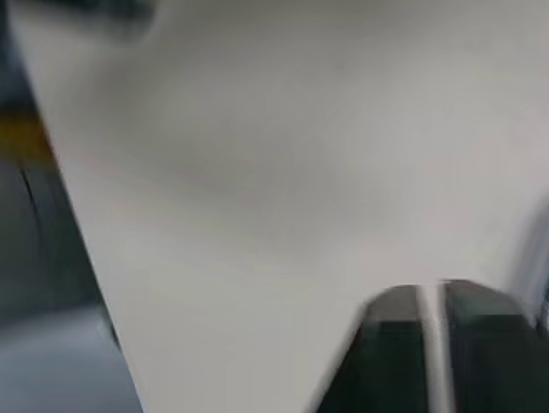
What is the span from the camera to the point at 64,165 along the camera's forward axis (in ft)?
0.525

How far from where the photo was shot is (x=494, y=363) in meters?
0.071

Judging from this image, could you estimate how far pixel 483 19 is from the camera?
0.494 feet

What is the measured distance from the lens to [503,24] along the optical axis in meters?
0.149

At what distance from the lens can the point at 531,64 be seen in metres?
0.147

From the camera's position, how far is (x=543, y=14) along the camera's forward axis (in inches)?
5.83

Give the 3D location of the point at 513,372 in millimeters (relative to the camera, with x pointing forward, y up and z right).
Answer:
(69, -18, 26)

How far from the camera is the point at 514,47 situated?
0.486 feet

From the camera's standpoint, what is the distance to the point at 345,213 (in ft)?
0.484

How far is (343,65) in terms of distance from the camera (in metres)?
0.154

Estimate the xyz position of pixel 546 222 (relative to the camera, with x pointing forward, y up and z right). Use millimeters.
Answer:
(133, -3, 58)
